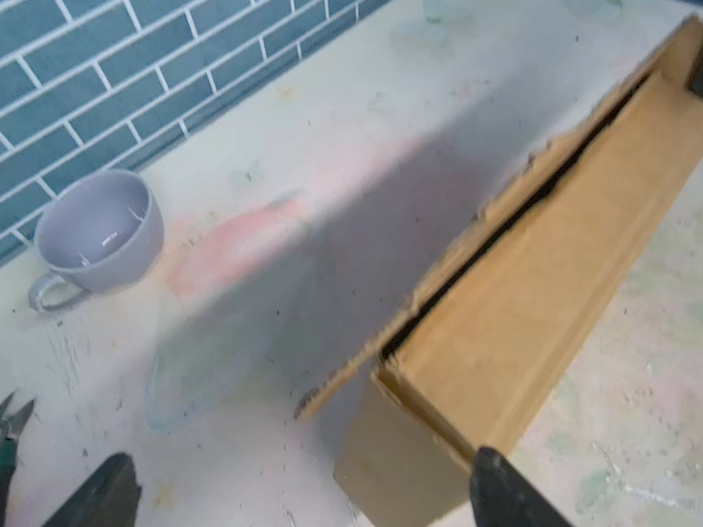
Reading the camera's view from left to right, is the gripper reached after the lilac cup seen at (101, 231)?
A: yes
B: no
Answer: A
Measuring x from the photo's centre, increasing to the right, is the box seen at (529, 253)'s horizontal error negative or positive?
A: positive
B: negative
Answer: A
